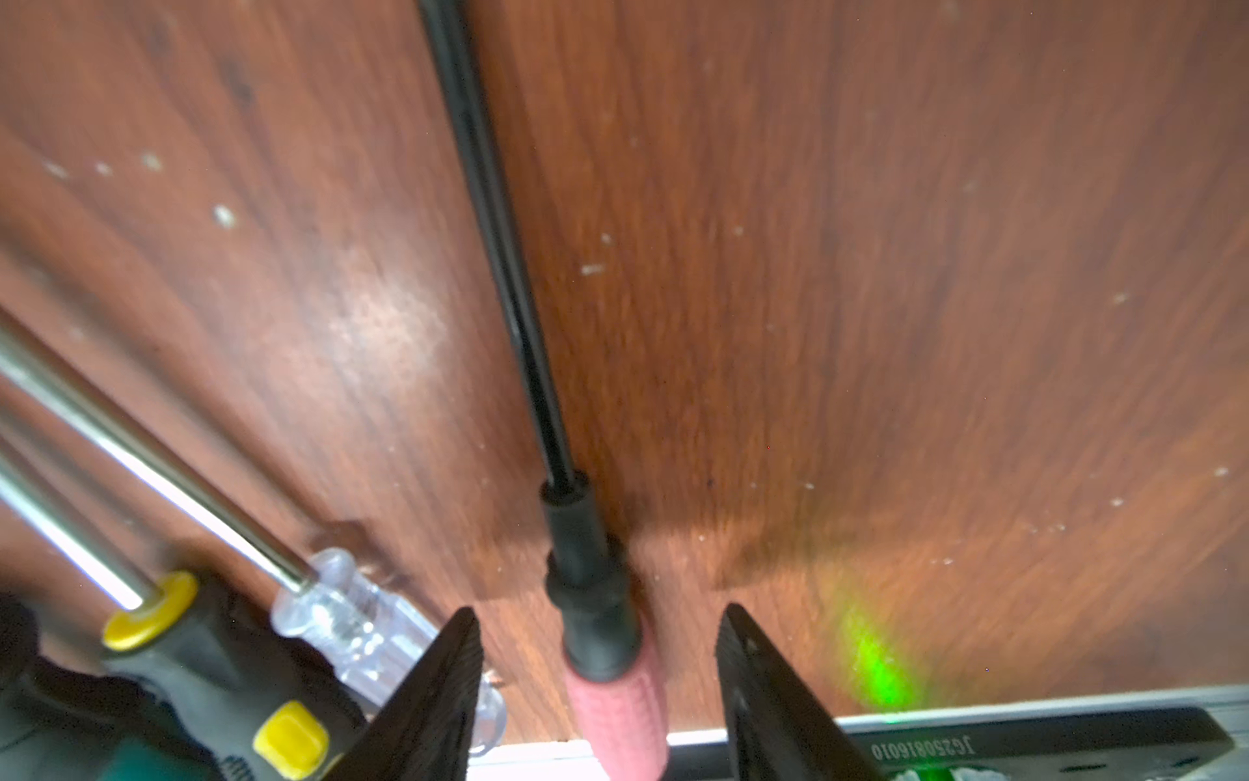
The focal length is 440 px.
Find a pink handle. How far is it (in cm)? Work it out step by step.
Pixel: (619, 709)
Edges: (575, 716), (665, 698)
Size in pixels = sqrt((665 - 575)**2 + (716 - 698)**2) = 92 px
Actual size ~ 2.1 cm
Depth = focal length * actual size / size in pixels = 440 * 2.1 / 92 = 10.0 cm
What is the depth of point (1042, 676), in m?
0.140
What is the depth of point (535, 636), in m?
0.108
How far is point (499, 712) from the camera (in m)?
0.120
